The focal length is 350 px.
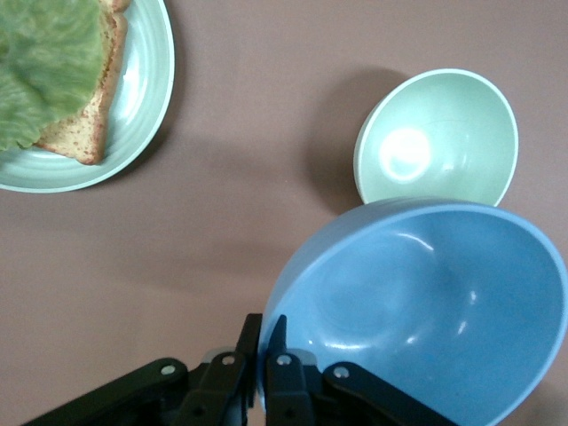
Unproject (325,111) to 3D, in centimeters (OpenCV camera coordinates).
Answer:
(3.3, -9.1, 29.5)

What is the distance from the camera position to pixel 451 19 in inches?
11.49

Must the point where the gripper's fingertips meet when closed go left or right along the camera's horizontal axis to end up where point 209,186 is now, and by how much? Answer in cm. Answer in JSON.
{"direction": "left", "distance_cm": 5.7}

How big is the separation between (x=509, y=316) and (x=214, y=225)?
0.743 feet

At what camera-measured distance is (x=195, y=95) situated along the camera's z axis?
275 mm

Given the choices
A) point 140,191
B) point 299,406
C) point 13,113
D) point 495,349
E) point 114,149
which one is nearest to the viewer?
point 299,406

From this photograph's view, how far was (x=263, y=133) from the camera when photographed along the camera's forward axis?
0.957 ft

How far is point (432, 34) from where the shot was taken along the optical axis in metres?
0.29

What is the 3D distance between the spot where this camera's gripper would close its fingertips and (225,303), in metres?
0.17

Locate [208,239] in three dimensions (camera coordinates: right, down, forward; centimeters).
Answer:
(-7.0, 2.0, 30.8)

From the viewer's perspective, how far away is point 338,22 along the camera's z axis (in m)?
0.28

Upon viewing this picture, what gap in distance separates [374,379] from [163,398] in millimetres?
66

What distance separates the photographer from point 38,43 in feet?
0.73

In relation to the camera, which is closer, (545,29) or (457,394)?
(457,394)

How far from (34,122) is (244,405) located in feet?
0.74

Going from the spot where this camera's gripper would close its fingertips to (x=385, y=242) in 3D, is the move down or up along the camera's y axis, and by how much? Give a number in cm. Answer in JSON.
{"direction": "up", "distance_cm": 4.9}

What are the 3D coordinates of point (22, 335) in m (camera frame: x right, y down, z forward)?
(-0.235, 0.105, 0.304)

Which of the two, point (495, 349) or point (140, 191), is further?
point (140, 191)

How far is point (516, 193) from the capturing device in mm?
350

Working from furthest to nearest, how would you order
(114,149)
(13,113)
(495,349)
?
1. (114,149)
2. (13,113)
3. (495,349)

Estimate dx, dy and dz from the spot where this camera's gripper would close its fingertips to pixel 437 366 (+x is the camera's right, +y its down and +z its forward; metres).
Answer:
(0.089, 0.016, 0.014)

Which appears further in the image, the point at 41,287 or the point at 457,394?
the point at 41,287

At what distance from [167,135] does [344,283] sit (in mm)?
190

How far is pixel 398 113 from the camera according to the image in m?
0.29

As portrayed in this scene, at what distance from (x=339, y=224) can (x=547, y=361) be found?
0.348 feet

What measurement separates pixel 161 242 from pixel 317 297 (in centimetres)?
17.6

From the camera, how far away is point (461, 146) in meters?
0.30
